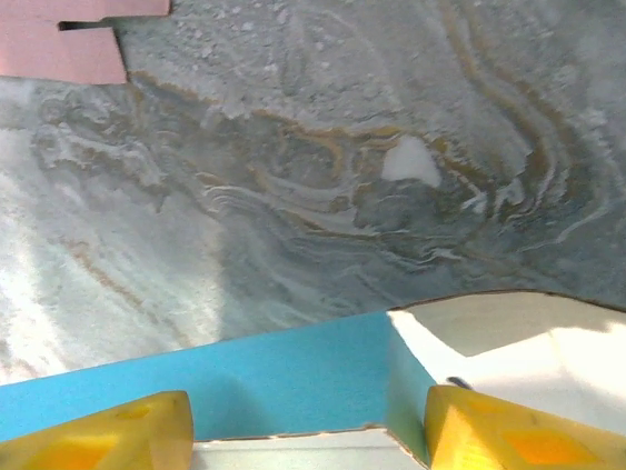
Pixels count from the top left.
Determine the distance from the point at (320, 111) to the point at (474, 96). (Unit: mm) 56 millimeters
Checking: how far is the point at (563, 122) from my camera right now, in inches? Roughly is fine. 5 inches
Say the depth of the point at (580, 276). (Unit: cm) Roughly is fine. 15 centimeters
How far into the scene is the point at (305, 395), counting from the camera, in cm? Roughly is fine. 10 centimeters
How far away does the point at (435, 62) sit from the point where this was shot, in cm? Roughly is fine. 15 centimeters
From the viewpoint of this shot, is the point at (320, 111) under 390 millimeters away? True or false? true
